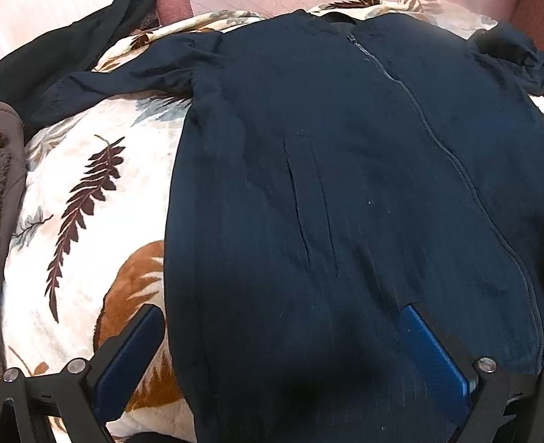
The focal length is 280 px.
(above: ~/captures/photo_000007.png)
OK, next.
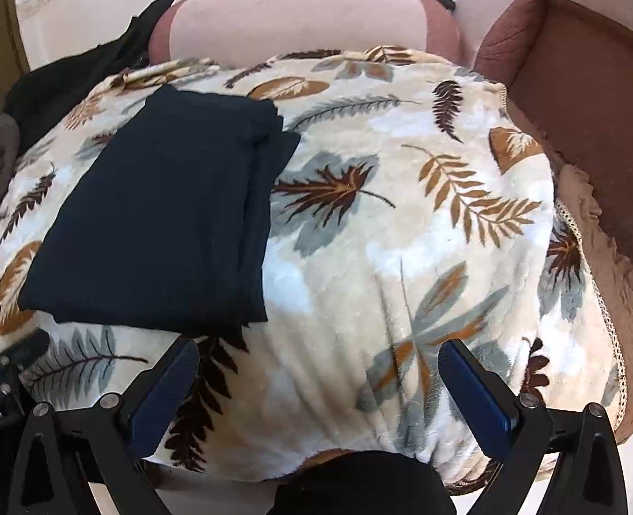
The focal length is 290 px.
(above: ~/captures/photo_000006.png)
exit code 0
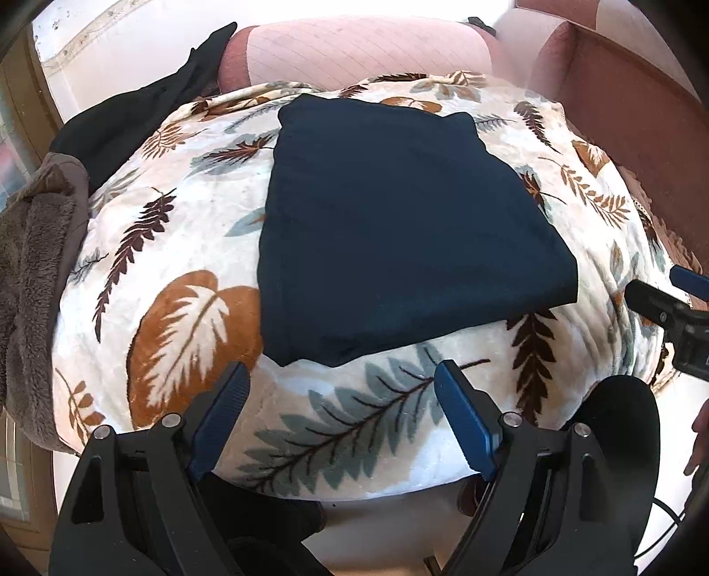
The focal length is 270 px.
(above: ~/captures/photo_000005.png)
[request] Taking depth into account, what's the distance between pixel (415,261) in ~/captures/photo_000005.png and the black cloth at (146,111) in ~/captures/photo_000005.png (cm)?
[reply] 74.2 cm.
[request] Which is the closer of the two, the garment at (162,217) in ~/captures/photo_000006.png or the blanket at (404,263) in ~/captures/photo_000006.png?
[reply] The garment.
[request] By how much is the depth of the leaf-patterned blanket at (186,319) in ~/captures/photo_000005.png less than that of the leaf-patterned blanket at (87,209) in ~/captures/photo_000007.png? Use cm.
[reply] 4.6 cm.
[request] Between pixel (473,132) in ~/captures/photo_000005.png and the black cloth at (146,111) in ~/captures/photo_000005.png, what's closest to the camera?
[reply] Pixel (473,132) in ~/captures/photo_000005.png.
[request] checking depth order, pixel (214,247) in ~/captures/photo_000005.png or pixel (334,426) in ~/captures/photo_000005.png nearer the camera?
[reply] Pixel (334,426) in ~/captures/photo_000005.png.
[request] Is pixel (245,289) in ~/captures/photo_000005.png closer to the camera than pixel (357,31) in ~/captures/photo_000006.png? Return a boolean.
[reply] True
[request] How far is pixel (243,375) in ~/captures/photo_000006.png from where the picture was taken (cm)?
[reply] 19.7 cm.
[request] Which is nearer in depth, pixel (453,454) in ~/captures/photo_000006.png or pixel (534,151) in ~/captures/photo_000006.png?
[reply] Pixel (453,454) in ~/captures/photo_000006.png.
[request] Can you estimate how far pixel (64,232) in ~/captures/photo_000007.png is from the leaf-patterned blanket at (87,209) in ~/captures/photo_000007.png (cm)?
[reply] 3.5 cm.
